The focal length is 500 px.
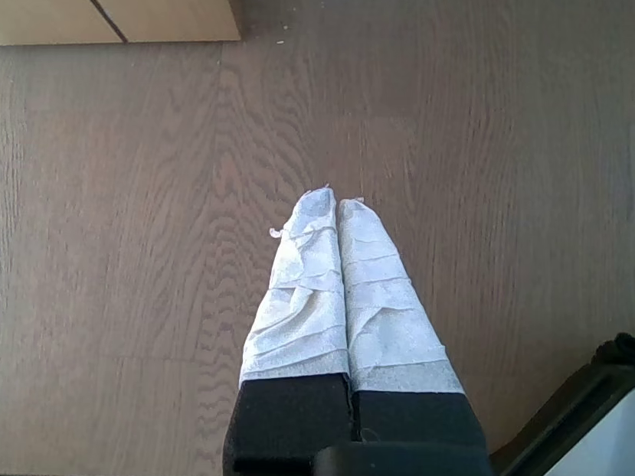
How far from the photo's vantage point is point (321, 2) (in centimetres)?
67.7

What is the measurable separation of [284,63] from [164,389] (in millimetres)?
454

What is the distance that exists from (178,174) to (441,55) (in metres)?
0.384

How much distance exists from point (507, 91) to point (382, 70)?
0.165m

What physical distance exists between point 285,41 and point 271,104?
9.0 centimetres

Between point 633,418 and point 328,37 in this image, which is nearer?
point 633,418

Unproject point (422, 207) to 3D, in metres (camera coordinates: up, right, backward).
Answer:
(0.040, 0.133, -0.649)

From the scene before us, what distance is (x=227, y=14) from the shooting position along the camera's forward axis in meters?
0.595

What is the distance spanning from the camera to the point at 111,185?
2.130ft

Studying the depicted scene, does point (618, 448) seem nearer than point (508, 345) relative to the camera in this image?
Yes

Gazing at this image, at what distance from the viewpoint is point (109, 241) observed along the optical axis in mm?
641

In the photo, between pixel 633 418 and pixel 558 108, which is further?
pixel 558 108

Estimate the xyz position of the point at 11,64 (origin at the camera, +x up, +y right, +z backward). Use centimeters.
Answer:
(24.3, -42.9, -66.5)

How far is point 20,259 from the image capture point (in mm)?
638

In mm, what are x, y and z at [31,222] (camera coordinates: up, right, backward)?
(21, -384, -643)

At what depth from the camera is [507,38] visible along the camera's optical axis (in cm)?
67.5

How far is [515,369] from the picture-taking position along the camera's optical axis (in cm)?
62.8

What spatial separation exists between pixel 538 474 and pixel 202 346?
0.396m

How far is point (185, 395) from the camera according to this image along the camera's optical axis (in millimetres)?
620

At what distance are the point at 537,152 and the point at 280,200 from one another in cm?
33.6

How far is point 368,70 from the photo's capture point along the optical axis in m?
0.668
